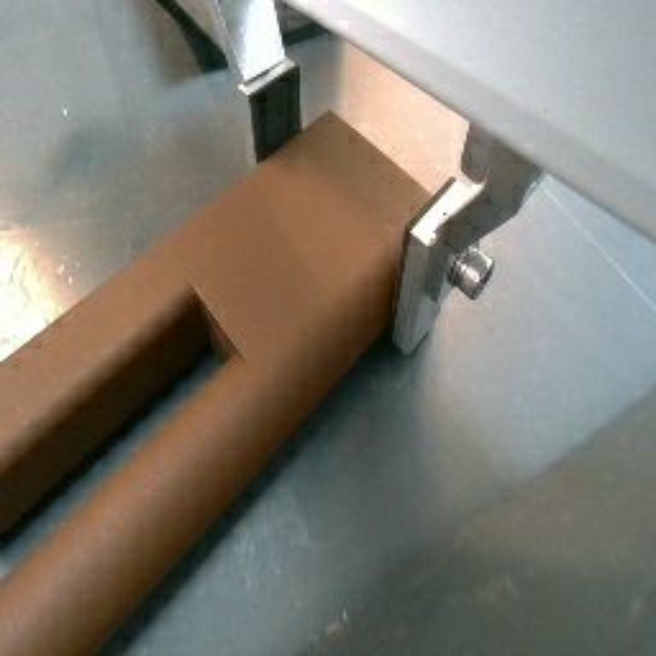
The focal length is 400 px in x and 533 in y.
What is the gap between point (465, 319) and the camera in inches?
5.70

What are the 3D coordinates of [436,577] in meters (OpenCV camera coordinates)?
(0.029, 0.046, 0.098)

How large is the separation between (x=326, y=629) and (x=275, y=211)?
97 mm

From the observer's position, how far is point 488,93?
68mm

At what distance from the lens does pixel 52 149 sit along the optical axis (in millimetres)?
187

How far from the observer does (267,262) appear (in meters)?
0.129

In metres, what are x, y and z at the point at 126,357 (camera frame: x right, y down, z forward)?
(-0.058, 0.007, 0.120)

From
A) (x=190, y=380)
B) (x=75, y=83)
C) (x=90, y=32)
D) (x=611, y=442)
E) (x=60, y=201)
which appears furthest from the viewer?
(x=90, y=32)

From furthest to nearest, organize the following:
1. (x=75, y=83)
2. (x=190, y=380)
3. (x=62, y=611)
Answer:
1. (x=75, y=83)
2. (x=190, y=380)
3. (x=62, y=611)

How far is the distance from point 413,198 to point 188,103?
0.128m

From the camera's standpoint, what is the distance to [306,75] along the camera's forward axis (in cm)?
21.3

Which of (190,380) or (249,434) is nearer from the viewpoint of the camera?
(249,434)

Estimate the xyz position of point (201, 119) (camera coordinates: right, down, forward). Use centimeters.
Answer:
(-5.9, -7.7, 19.6)

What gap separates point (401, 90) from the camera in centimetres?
20.7

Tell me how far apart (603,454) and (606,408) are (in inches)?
1.03

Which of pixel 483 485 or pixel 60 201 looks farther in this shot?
pixel 60 201

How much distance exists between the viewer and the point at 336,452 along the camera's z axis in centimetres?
12.4

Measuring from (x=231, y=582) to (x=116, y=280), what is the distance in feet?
0.258

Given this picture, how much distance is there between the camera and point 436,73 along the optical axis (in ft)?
0.242

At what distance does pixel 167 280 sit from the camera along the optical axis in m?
0.127

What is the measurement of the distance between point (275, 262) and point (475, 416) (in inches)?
2.93

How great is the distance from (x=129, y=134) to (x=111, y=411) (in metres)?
0.115

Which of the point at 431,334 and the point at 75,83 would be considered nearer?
the point at 431,334
